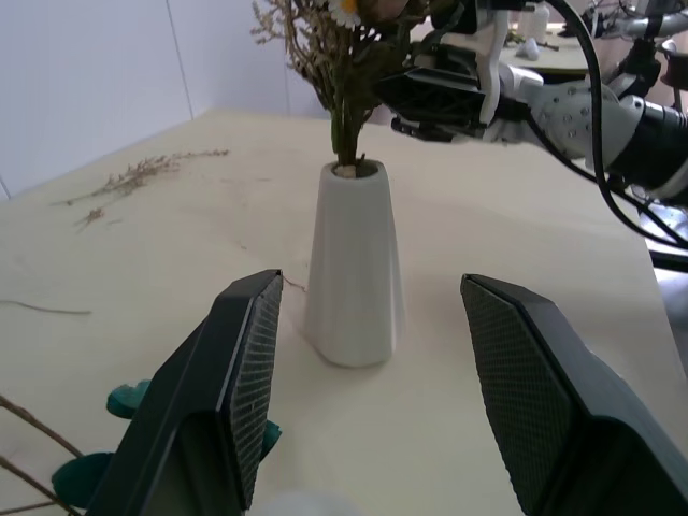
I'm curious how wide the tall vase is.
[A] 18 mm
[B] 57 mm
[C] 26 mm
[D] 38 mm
B
